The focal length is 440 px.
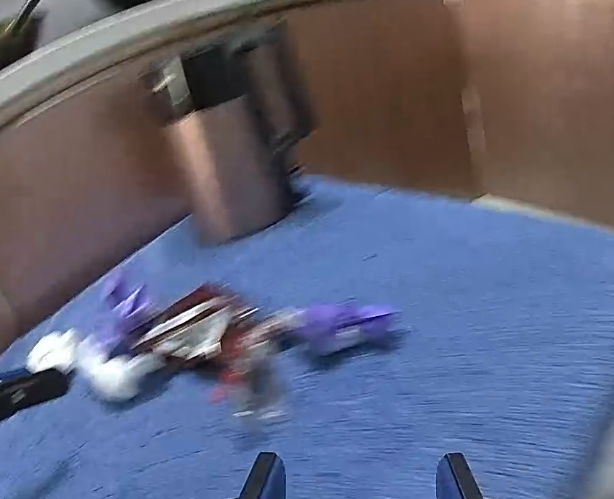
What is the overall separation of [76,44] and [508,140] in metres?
1.042

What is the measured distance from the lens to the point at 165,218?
0.708 m

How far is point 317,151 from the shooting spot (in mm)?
876

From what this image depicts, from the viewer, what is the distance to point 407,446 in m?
0.220

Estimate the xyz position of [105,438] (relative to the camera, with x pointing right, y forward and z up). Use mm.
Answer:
(-165, 302, -138)

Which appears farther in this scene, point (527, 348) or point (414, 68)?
point (414, 68)

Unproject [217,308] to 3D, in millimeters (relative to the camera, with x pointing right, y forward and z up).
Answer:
(-72, 349, -45)

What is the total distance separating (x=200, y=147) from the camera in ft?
1.639

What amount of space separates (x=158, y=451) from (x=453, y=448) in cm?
19.9

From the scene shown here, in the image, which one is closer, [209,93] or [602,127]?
[209,93]

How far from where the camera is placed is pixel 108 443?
0.972 feet

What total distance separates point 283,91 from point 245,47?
7.0 cm

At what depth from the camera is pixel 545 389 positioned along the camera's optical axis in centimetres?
22.2

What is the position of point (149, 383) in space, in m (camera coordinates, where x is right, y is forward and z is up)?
(-0.135, 0.345, -0.106)

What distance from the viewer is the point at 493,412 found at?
0.721 feet

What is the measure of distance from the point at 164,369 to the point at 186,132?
27.5 cm

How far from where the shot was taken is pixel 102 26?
1.823ft

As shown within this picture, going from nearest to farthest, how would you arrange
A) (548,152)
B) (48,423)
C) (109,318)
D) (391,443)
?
(391,443)
(48,423)
(109,318)
(548,152)

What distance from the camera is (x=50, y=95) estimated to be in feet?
1.779

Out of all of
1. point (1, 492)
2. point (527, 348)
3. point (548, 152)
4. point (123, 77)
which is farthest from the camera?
point (548, 152)

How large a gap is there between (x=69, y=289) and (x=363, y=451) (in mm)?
568

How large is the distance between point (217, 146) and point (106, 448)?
1.116 ft

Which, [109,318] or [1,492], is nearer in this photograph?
[1,492]
